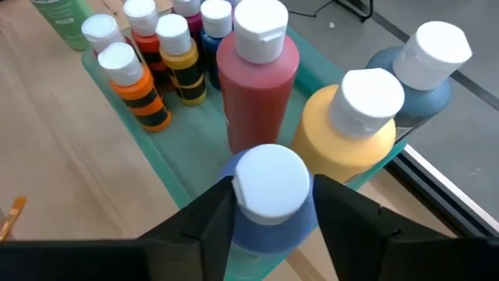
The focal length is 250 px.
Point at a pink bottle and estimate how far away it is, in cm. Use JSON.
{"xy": [257, 53], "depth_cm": 13.0}
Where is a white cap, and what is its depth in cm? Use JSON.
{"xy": [435, 51], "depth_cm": 11.8}
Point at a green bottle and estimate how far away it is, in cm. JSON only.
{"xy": [65, 12], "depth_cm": 27.1}
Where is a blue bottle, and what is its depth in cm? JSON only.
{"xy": [423, 62], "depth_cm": 12.1}
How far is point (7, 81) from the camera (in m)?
0.295
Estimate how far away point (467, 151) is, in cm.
120.8
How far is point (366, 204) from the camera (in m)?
0.075
